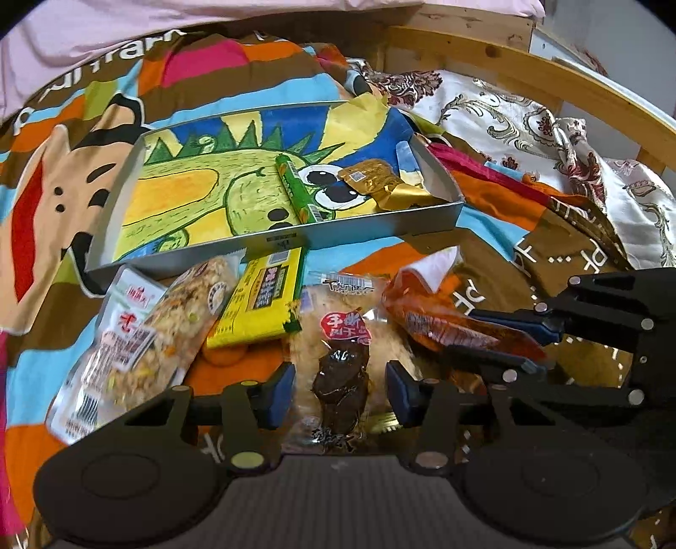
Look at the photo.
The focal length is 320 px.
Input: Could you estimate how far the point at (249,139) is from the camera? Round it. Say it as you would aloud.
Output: Fourteen inches.
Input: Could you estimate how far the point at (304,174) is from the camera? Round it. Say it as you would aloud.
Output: Thirteen inches.
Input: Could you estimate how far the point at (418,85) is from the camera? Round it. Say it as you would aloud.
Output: Sixteen inches.
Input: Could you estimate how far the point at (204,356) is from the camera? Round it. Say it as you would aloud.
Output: Seven inches.
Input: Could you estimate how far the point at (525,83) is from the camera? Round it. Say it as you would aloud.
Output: Fourteen inches.
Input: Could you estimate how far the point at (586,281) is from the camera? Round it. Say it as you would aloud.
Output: Five inches.
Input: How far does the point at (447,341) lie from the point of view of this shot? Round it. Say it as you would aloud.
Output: Six inches.
